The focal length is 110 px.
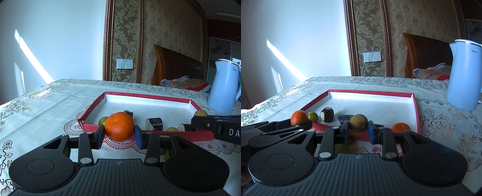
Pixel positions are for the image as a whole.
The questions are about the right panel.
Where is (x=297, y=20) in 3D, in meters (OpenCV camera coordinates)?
(-0.560, -0.687, 0.739)

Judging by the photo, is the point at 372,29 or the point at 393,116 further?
the point at 372,29

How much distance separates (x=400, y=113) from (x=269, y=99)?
70.5 cm

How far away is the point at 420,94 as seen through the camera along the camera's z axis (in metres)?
0.397

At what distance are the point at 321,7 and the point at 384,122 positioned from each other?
1.071 meters

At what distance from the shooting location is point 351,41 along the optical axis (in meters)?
0.888

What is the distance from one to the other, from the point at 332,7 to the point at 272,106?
3.092ft

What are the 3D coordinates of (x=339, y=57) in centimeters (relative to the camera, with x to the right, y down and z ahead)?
(-16.8, -34.3, 96.3)

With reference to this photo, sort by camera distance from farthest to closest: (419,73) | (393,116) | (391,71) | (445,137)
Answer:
(391,71) > (419,73) > (393,116) > (445,137)

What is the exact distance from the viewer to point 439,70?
3.174 ft

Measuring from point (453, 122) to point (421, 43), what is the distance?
47.36 inches

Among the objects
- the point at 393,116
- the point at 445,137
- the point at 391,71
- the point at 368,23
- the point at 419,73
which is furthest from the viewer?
the point at 391,71

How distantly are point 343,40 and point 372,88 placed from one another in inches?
25.56

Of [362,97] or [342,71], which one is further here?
[342,71]

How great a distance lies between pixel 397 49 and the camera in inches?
43.55

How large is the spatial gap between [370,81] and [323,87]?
0.256 metres

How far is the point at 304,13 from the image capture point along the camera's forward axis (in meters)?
0.733

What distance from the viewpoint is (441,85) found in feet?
1.507

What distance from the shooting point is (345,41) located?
35.95 inches

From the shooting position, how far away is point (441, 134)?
199 millimetres

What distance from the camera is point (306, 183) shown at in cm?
3.4

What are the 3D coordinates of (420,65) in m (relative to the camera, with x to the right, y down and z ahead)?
(0.696, -0.346, 1.089)

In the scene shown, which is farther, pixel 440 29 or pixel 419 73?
pixel 440 29
